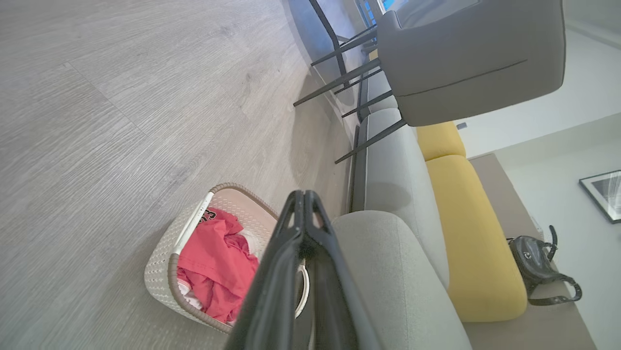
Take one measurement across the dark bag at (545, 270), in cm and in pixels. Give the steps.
Actual span ≈ 39.0 cm
Opposite edges: (534, 238), (558, 304)
Span in pixels = √((558 - 534)² + (304 - 238)²) = 70 px
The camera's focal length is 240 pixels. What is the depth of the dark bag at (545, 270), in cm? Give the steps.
Depth = focal length × actual span / span in pixels = 240 × 39.0 / 70 = 133.7 cm
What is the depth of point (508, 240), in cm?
153.8
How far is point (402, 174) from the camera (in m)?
1.185
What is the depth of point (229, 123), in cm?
71.6
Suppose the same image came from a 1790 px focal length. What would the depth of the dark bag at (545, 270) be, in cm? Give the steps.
Depth = focal length × actual span / span in pixels = 1790 × 39.0 / 70 = 997.3 cm
